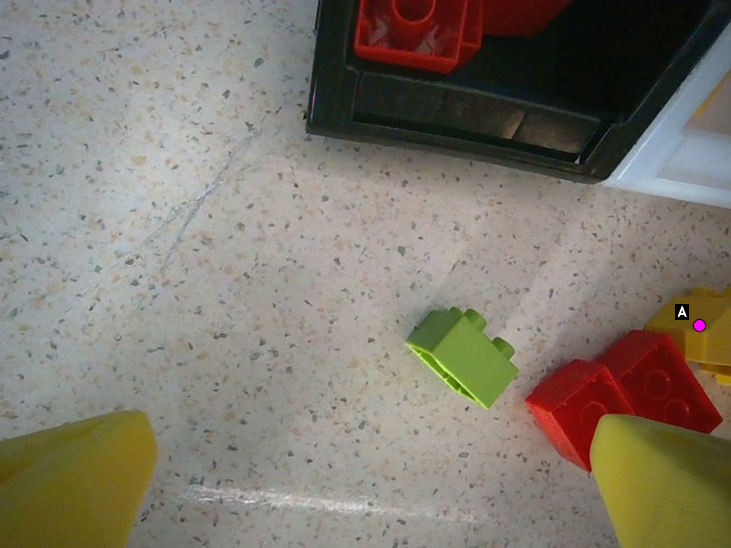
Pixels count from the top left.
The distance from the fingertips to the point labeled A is 16.9 centimetres.
